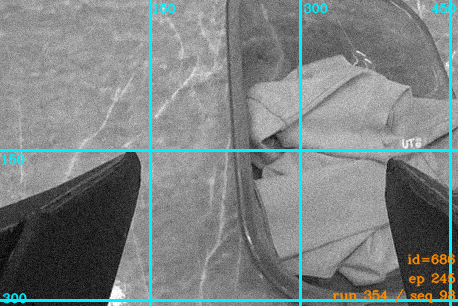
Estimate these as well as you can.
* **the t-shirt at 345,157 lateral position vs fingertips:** Right by 68 mm
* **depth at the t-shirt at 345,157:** 407 mm
